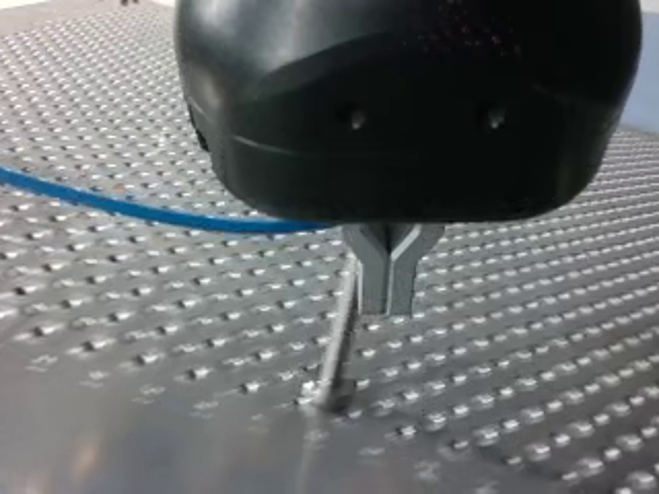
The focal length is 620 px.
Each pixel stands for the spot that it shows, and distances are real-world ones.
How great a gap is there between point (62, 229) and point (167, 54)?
0.359 metres

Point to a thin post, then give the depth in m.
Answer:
[342, 342], 0.226 m

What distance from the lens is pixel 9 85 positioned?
0.457 m

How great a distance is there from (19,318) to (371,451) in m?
0.143

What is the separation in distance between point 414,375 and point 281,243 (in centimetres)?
11.2

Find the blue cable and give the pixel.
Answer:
(89, 200)

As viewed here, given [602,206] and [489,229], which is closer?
[489,229]

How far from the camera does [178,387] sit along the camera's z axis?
227 millimetres

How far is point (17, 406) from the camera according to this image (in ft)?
0.670

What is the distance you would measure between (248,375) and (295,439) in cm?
3.5

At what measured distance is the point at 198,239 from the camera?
1.054 ft

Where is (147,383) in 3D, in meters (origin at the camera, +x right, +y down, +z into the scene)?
(-0.065, 0.049, 0.225)

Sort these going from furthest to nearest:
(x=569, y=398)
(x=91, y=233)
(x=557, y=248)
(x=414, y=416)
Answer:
(x=557, y=248), (x=91, y=233), (x=569, y=398), (x=414, y=416)

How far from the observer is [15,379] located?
0.703 feet

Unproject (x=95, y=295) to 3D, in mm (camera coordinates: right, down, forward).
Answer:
(-98, 20, 264)

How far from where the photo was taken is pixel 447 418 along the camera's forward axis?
0.241m

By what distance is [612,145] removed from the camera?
65.9 cm

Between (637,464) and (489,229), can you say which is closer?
(637,464)

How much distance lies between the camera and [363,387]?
0.811ft
